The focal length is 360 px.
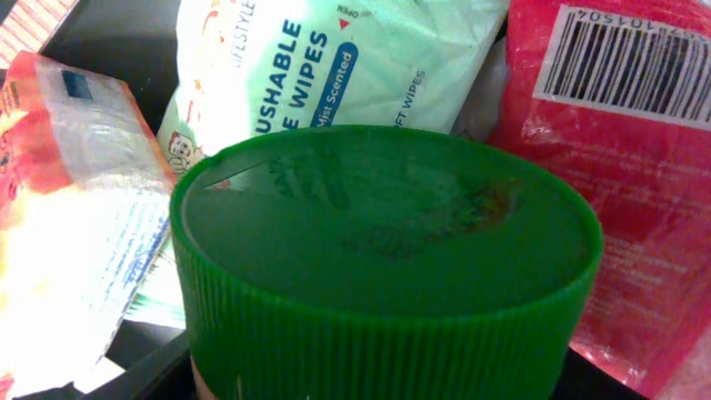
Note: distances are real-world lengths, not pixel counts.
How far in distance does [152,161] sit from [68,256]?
0.083ft

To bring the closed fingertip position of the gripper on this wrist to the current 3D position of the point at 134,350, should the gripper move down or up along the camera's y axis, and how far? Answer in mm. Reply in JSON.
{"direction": "down", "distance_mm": 26}

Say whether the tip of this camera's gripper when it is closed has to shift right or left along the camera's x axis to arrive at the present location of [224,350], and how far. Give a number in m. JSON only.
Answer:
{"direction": "left", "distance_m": 0.019}

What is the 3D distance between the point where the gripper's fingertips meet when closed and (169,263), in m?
0.057

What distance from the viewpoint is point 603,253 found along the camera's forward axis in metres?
0.083

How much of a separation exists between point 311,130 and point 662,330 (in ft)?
0.305

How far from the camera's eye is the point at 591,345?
0.293 feet

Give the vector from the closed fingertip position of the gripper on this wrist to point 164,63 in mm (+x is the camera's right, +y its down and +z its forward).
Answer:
(-52, -71, 2)

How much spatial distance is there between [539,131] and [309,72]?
0.055m

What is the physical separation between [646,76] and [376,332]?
7.8 cm

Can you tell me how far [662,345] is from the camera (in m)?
0.083

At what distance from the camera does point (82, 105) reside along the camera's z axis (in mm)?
84

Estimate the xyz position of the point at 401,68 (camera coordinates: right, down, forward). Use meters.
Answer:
(0.010, -0.030, 0.081)

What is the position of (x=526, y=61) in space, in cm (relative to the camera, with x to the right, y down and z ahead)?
(3.9, -3.3, 8.4)

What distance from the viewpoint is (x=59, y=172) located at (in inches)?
2.65

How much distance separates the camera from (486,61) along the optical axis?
3.56 inches

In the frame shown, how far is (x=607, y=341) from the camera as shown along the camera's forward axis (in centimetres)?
8.7

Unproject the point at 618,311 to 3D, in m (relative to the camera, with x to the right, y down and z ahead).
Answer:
(0.062, 0.026, 0.085)

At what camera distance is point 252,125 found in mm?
83

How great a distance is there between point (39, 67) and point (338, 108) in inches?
2.87

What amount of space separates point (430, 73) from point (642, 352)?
0.083m

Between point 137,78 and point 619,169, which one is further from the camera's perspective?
point 137,78

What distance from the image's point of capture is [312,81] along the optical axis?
0.080 meters
